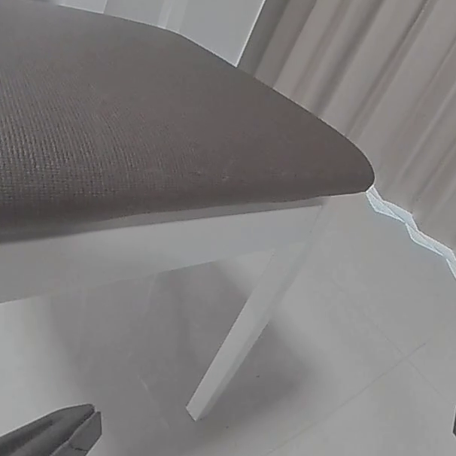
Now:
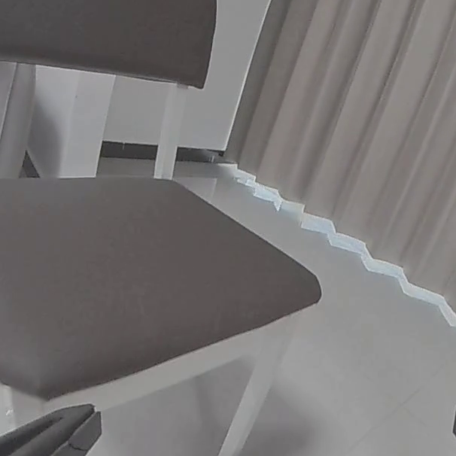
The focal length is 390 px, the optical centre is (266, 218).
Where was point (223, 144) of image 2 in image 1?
[236, 57]
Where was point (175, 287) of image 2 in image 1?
[164, 115]
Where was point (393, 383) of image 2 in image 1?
[397, 331]
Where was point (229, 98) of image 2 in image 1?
[247, 11]
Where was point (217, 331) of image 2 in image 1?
[225, 185]
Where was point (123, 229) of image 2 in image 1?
[100, 49]
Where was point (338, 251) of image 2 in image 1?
hidden
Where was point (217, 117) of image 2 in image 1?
[231, 29]
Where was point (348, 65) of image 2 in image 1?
out of view
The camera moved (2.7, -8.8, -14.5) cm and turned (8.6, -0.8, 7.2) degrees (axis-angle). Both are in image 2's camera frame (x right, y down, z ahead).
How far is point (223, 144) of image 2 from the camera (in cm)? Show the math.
In image 1: (236, 57)
Lens distortion: too large to triangulate
Depth by eye ≈ 243.0 cm
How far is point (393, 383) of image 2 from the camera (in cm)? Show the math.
In image 1: (397, 331)
Lens distortion: too large to triangulate
Depth by eye ≈ 101.4 cm
